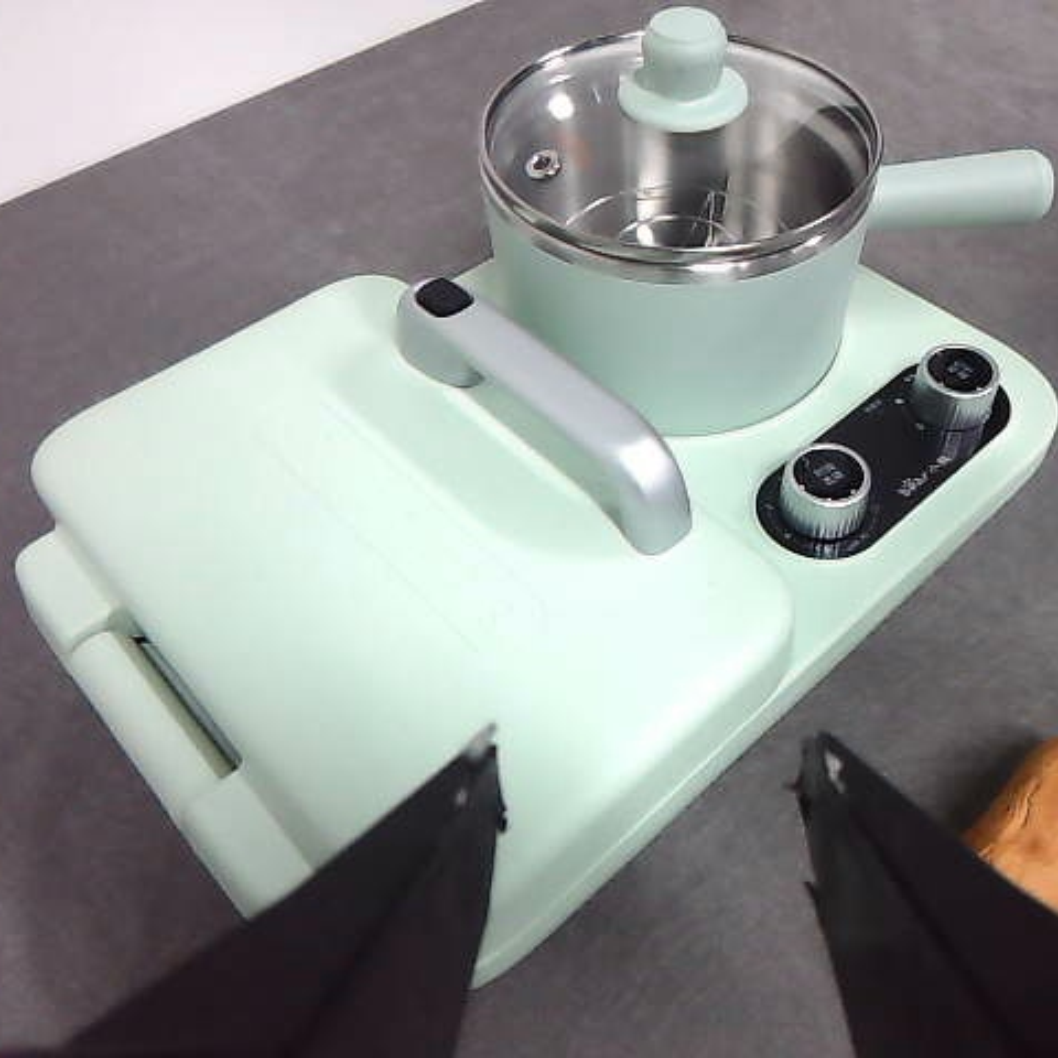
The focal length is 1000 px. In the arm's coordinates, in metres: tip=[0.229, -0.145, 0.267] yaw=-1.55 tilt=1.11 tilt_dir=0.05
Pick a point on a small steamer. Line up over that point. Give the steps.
Small steamer: pixel (693, 333)
Where the gripper would land: below the picture
Error right in the picture ≈ 0.008 m
Error up in the picture ≈ 0.245 m
Picture right, in the arm's axes = (cos(yaw), sin(yaw)) = (cos(-1.55), sin(-1.55)) = (0.021, -1.000)
Picture up, in the arm's axes = (-sin(yaw), cos(yaw)) = (1.000, 0.021)
Move = error right * picture right + error up * picture up = 0.008 * (0.021, -1.000) + 0.245 * (1.000, 0.021) = (0.245, -0.003) m
Target = tip + move = (0.229, -0.145) + (0.245, -0.003) = (0.474, -0.148) m
Distance to move = sqrt(0.245^2 + (-0.003)^2) = 0.245 m
Already lined up (within 0.02 m)? 0.245 >= 0.02, so no
